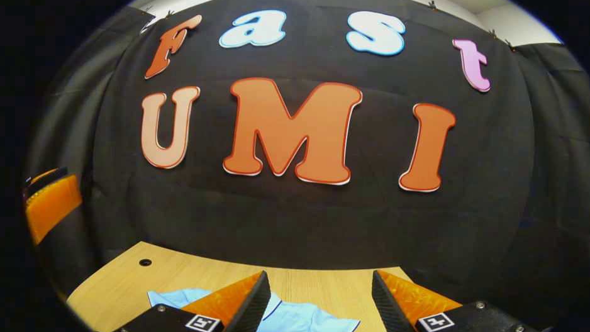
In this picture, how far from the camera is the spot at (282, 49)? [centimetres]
48.7 cm
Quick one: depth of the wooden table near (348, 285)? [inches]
19.1 in
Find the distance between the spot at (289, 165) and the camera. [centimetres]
52.2 cm
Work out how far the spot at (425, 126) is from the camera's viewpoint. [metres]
0.476 m
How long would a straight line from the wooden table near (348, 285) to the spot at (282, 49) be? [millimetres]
806 mm
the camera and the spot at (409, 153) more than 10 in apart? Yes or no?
yes
